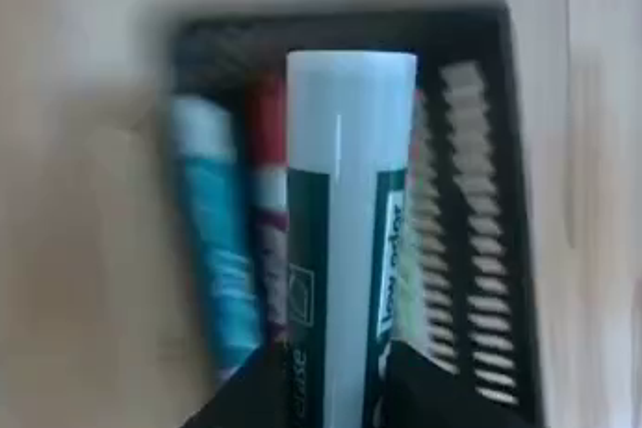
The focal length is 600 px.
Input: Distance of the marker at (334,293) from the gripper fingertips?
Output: Roughly 0.030 meters
